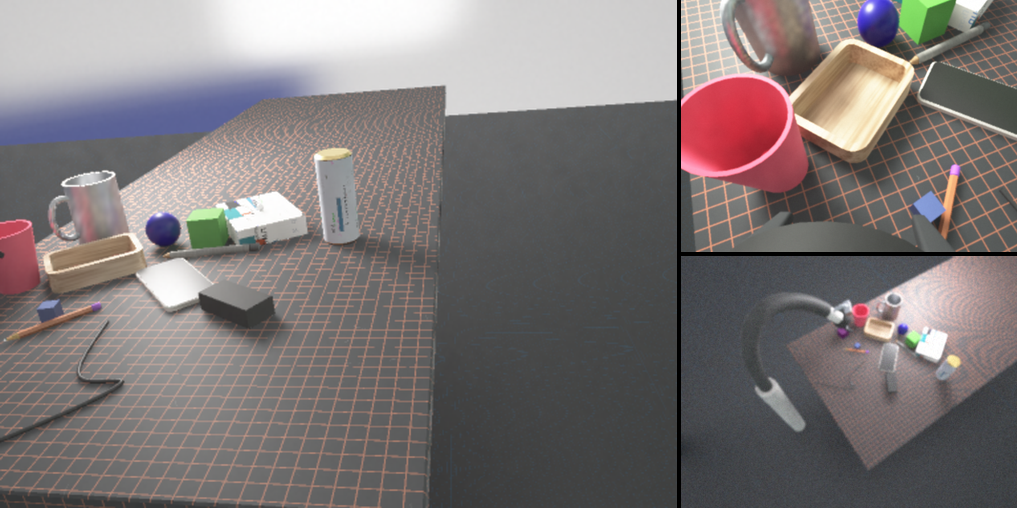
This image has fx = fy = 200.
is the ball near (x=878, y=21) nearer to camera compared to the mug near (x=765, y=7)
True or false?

False.

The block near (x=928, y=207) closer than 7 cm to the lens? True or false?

False.

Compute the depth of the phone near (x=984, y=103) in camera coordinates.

22.9 cm.

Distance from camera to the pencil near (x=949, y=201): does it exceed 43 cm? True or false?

False.

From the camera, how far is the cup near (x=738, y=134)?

19.1 cm.

